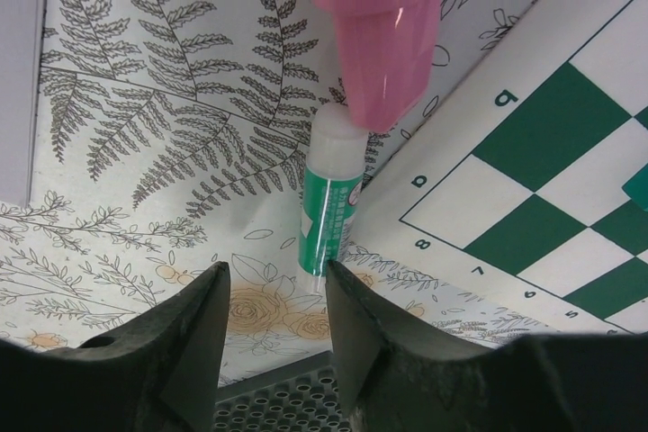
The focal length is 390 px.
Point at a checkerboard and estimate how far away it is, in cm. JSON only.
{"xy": [528, 229], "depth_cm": 16.3}
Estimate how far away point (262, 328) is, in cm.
21.4
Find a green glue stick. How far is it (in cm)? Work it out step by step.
Location: (335, 170)
Edge pixels: (304, 194), (356, 203)
Size in the image = √((356 − 304)² + (203 − 194)²) = 53 px
Actual size ≈ 1.8 cm
Depth = focal length × actual size / size in the image = 390 × 1.8 / 53 = 13.2 cm
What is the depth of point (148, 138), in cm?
13.2
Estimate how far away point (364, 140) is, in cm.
11.7
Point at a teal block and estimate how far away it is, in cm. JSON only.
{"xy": [639, 188], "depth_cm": 14.3}
